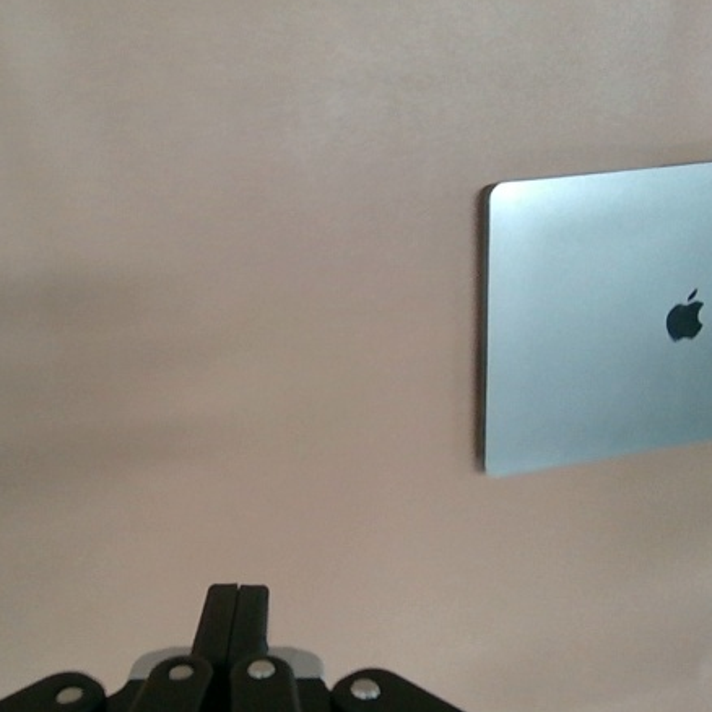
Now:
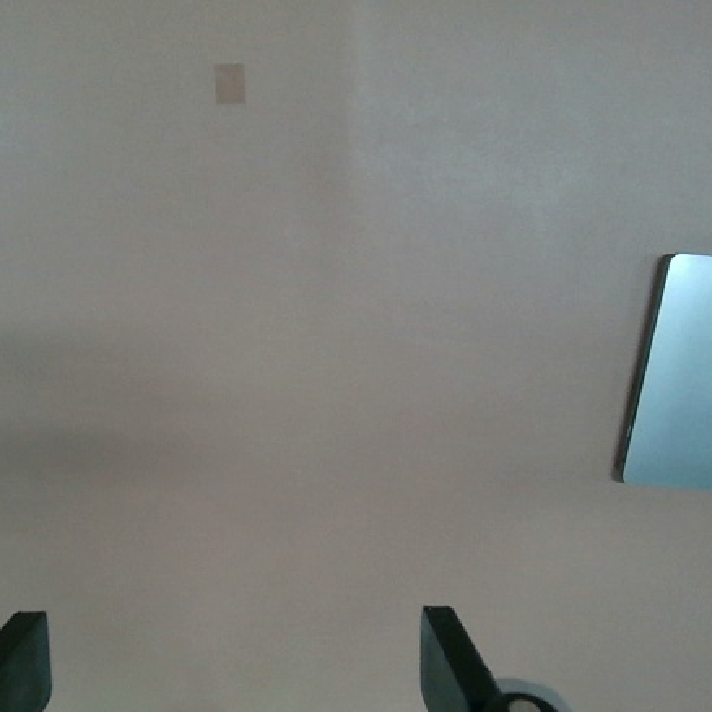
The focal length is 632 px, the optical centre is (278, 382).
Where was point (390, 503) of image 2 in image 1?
[209, 558]
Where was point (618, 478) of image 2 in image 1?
[482, 470]
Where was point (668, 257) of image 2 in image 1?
[488, 189]
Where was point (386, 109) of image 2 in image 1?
[54, 51]
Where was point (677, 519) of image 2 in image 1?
[555, 495]
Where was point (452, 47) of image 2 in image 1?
out of view
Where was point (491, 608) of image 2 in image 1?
[363, 641]
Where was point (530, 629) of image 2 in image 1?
[413, 651]
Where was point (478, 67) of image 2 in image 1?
out of view
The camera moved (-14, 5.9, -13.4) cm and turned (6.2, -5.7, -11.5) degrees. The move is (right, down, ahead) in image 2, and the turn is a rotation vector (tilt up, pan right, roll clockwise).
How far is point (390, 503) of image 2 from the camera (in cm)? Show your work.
Same point in image 1: (209, 558)
Lens distortion: small
Corrected for the turn = (209, 558) rotated by (-6.2, 5.7, 11.5) degrees = (229, 620)
Parallax in x = 229 - 390 = -161 px
Pixels from centre = 229 - 278 = -49 px
Depth = (focal length * move right - pixels from centre * move ahead) / parallax = (632 * (-14) - (-49) * (-13.4)) / (-161) = (-8848 - 656.6) / (-161) = -9504.6 / (-161) = 59.0 cm
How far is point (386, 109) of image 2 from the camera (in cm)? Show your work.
Same point in image 1: (54, 51)
Lens distortion: small
Corrected for the turn = (54, 51) rotated by (-6.2, 5.7, 11.5) degrees = (189, 112)
Parallax in x = 189 - 386 = -197 px
Pixels from centre = 189 - 278 = -89 px
Depth = (focal length * move right - pixels from centre * move ahead) / parallax = (632 * (-14) - (-89) * (-13.4)) / (-197) = (-8848 - 1192.6) / (-197) = -10040.6 / (-197) = 51.0 cm
